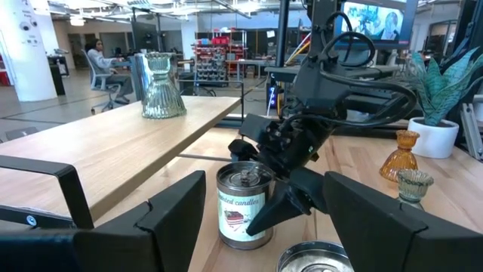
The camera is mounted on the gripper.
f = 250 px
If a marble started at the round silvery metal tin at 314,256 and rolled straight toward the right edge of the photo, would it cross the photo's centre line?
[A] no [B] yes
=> A
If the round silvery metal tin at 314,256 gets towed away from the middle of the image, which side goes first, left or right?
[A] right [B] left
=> A
